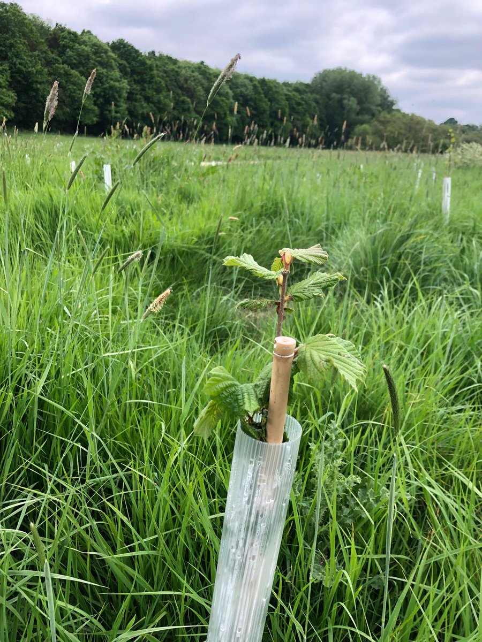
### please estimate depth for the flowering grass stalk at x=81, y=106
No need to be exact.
114 centimetres.

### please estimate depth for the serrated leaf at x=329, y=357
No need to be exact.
52 centimetres.

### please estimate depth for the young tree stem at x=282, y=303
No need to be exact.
55 centimetres.

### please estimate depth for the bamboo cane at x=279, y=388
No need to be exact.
50 centimetres.

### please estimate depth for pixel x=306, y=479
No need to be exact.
95 centimetres.

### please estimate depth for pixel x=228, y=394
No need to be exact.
54 centimetres.

